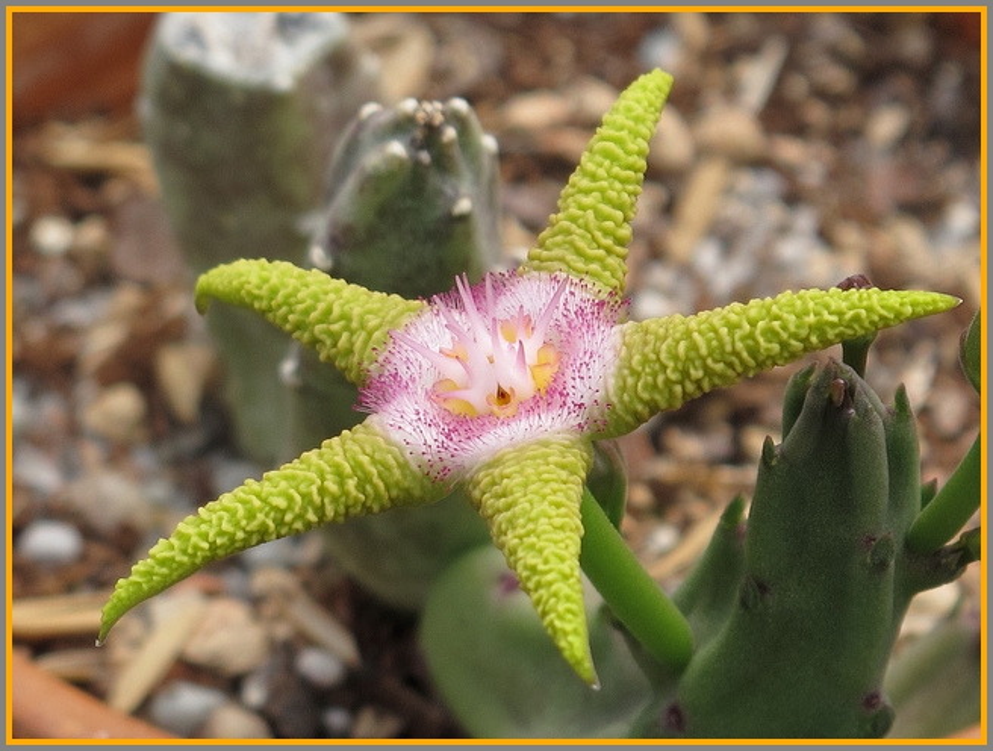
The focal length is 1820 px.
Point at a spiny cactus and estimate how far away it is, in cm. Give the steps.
Position in the image: (406, 253)
Edges: (379, 594), (410, 99)
Size in the image = √((410 - 379)² + (594 - 99)²) = 496 px
Real size ≈ 2.5 cm
Distance = focal length · real size / size in the image = 1820 · 2.5 / 496 = 9.2 cm
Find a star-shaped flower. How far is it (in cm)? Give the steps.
Position in the image: (506, 380)
Edges: (106, 610), (942, 296)
Size in the image = √((942 - 106)² + (610 - 296)²) = 893 px
Real size ≈ 3.8 cm
Distance = focal length · real size / size in the image = 1820 · 3.8 / 893 = 7.7 cm
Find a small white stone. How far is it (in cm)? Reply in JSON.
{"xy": [229, 639], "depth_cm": 10.9}
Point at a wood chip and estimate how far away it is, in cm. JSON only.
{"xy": [156, 654], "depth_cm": 10.9}
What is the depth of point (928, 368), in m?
0.126
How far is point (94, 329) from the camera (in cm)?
12.8
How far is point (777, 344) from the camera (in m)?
0.075
